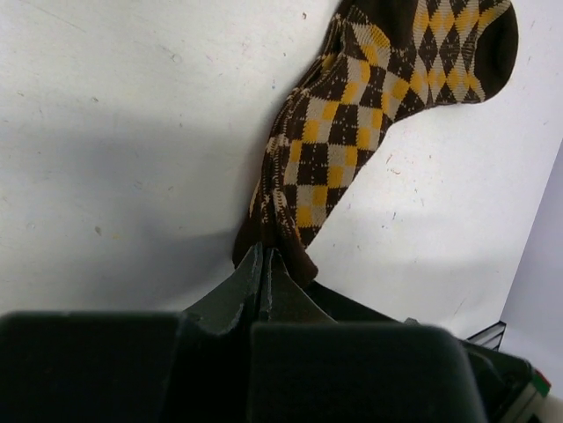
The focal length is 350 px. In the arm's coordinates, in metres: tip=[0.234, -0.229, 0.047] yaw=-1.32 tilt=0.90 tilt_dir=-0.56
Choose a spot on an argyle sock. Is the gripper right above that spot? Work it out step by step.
Argyle sock: pixel (411, 56)
Going straight down, the gripper lands at: (218, 230)
Gap right in the image ≈ 0.135 m
Gap up in the image ≈ 0.091 m
Image right, in the arm's axes = (cos(yaw), sin(yaw)) = (cos(-1.32), sin(-1.32)) = (0.248, -0.969)
Image up, in the arm's axes = (-sin(yaw), cos(yaw)) = (0.969, 0.248)
Move = gap right · image right + gap up · image up = 0.135 · (0.248, -0.969) + 0.091 · (0.969, 0.248) = (0.122, -0.108) m
Target = tip + move = (0.234, -0.229) + (0.122, -0.108) = (0.356, -0.337) m
Distance to move = √(0.122² + (-0.108)²) = 0.163 m
Lined up (within 0.02 m)? 0.163 ≥ 0.02, so no
